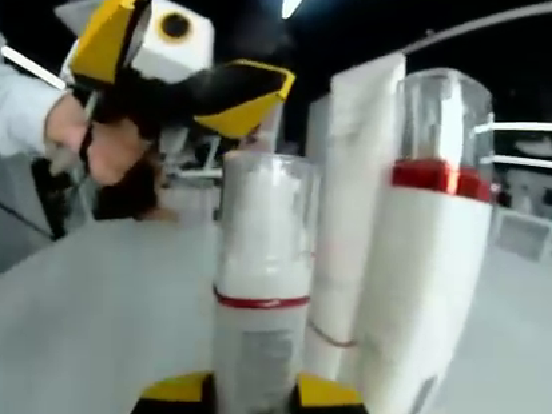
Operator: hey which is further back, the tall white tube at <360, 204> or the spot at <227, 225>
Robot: The tall white tube at <360, 204>, it's more distant.
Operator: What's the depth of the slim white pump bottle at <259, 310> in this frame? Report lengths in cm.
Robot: Close to 7.7 cm.
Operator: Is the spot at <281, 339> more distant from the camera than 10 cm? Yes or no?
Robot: no
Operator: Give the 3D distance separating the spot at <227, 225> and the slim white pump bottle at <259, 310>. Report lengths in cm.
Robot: 2.6 cm
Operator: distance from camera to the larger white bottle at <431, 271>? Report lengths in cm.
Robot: Close to 9.0 cm.
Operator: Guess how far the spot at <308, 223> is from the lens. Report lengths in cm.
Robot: Depth: 8.2 cm.
